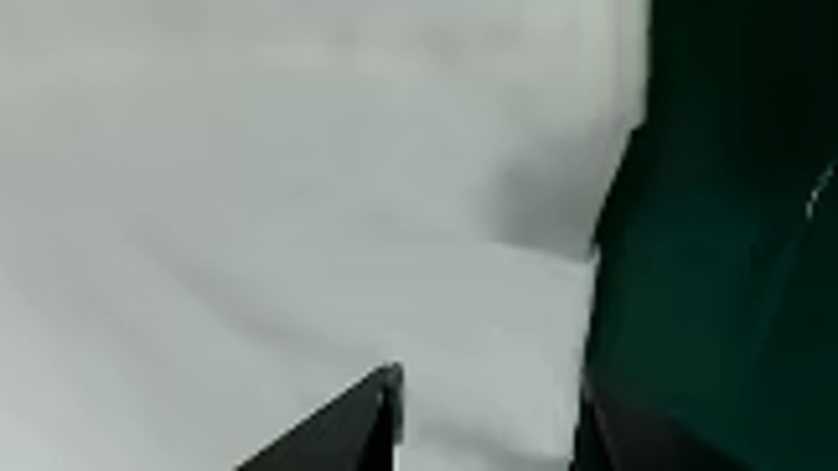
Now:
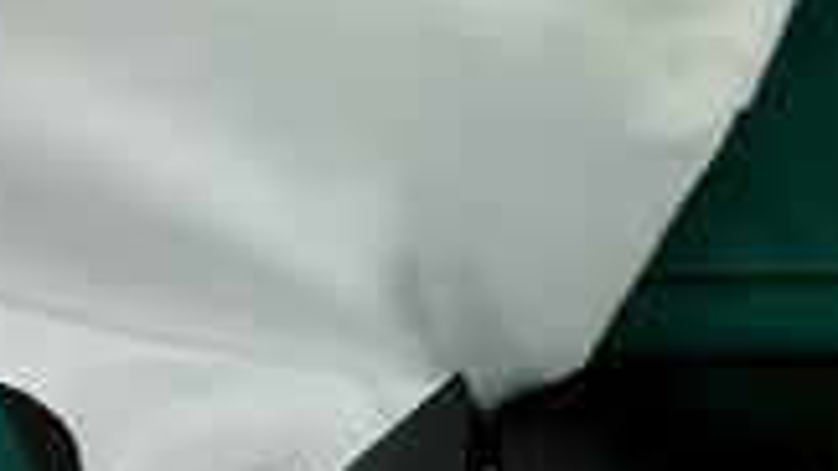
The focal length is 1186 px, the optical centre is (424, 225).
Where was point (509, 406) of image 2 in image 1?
on the gripper
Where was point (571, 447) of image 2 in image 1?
on the gripper
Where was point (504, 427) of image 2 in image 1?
on the gripper
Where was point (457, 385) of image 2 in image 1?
on the gripper
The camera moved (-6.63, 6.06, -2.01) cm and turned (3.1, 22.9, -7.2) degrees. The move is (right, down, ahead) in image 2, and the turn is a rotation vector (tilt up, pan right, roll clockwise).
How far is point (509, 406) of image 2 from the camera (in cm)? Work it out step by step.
Match in image 1: it moves with the camera, so can't triangulate
Depth ≈ 14.8 cm
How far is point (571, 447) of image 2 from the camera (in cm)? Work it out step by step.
Match in image 1: it moves with the camera, so can't triangulate
Depth ≈ 13.5 cm
